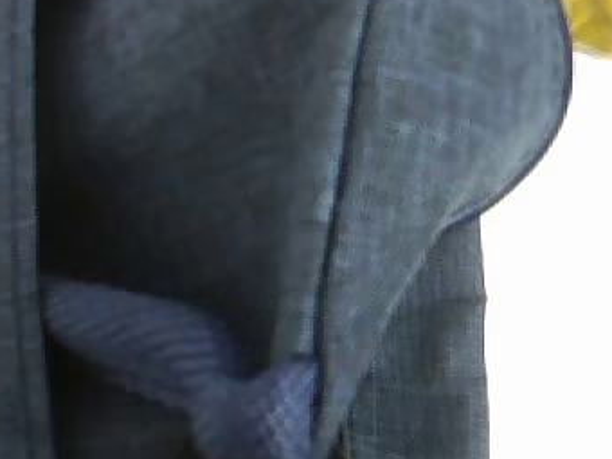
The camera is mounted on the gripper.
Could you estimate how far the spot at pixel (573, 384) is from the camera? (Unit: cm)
34.4cm
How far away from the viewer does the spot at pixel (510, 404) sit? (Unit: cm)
33.0cm
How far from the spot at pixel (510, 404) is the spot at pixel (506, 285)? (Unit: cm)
4.3cm
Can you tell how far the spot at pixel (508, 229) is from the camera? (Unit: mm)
339mm
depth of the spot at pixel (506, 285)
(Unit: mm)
336mm
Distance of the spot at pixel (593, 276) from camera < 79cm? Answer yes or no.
yes
